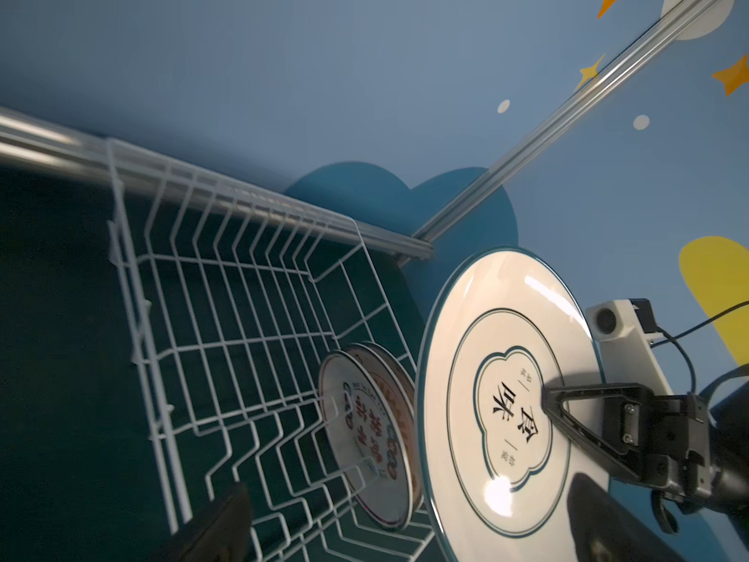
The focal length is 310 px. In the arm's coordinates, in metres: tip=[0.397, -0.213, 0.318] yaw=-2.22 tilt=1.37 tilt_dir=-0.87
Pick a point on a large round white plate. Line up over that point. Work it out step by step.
Large round white plate: pixel (364, 436)
Where the gripper would land: below the image
Error right in the image ≈ 0.163 m
Error up in the image ≈ 0.153 m
Image right, in the arm's axes = (cos(yaw), sin(yaw)) = (cos(-2.22), sin(-2.22)) = (-0.605, -0.797)
Image up, in the arm's axes = (-sin(yaw), cos(yaw)) = (0.797, -0.605)
Move = error right × image right + error up × image up = 0.163 × (-0.605, -0.797) + 0.153 × (0.797, -0.605) = (0.023, -0.222) m
New position = tip + move = (0.397, -0.213) + (0.023, -0.222) = (0.420, -0.435) m
Length of the move = √(0.023² + (-0.222)²) = 0.223 m
Lined up to begin with (within 0.02 m)? 0.223 ≥ 0.02, so no
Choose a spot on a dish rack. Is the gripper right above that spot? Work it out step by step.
Dish rack: pixel (252, 285)
Where the gripper would land: below the image
Error right in the image ≈ -0.016 m
Error up in the image ≈ 0.322 m
Image right, in the arm's axes = (cos(yaw), sin(yaw)) = (cos(-2.22), sin(-2.22)) = (-0.605, -0.797)
Image up, in the arm's axes = (-sin(yaw), cos(yaw)) = (0.797, -0.605)
Move = error right × image right + error up × image up = -0.016 × (-0.605, -0.797) + 0.322 × (0.797, -0.605) = (0.266, -0.182) m
New position = tip + move = (0.397, -0.213) + (0.266, -0.182) = (0.663, -0.395) m
Length of the move = √(0.266² + (-0.182)²) = 0.322 m
Lined up (within 0.02 m)? 0.322 ≥ 0.02, so no
